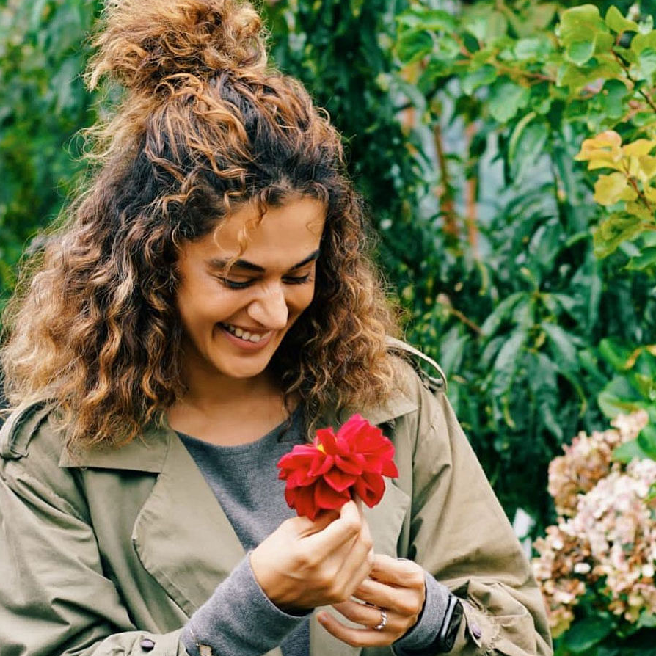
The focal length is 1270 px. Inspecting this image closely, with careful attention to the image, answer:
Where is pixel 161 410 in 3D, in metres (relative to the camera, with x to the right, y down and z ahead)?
(-0.26, 0.13, 1.96)

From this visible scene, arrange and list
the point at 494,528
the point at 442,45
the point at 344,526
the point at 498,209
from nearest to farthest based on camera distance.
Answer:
the point at 344,526 → the point at 494,528 → the point at 442,45 → the point at 498,209

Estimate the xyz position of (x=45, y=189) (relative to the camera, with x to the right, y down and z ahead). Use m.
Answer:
(-0.96, -0.47, 4.32)

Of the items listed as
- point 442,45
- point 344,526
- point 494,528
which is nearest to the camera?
point 344,526

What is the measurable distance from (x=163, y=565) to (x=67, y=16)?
6.90 feet

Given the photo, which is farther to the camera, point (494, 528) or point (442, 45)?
point (442, 45)

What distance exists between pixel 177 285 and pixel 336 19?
148 centimetres

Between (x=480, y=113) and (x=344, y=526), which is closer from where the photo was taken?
(x=344, y=526)

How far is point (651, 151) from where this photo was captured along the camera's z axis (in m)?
2.41

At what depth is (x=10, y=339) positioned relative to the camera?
223 centimetres

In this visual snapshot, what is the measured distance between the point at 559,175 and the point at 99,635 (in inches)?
66.7

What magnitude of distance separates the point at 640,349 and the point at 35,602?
1.47 meters

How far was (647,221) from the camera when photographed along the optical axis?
228cm

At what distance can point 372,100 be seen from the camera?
10.7 ft

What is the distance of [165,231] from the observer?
1854mm

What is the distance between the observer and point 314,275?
195 cm

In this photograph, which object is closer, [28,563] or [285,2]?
[28,563]

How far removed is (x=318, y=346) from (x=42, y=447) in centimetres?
47

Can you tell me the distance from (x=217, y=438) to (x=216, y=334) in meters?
0.20

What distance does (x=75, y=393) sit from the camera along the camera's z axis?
1.92 m

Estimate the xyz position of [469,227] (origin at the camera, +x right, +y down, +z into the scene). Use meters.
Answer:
(0.40, -0.28, 3.59)

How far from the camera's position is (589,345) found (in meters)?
2.96

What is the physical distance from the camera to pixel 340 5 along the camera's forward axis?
10.3ft
